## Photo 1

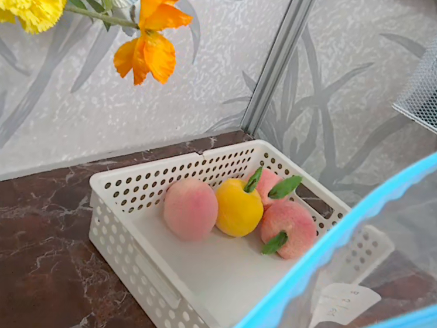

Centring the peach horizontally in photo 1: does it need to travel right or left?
left
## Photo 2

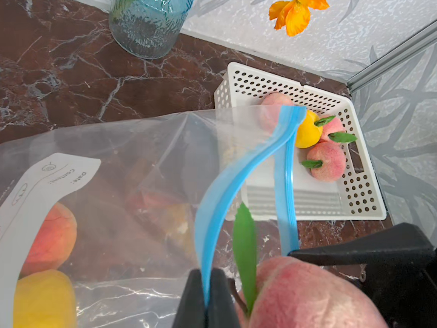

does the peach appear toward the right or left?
right
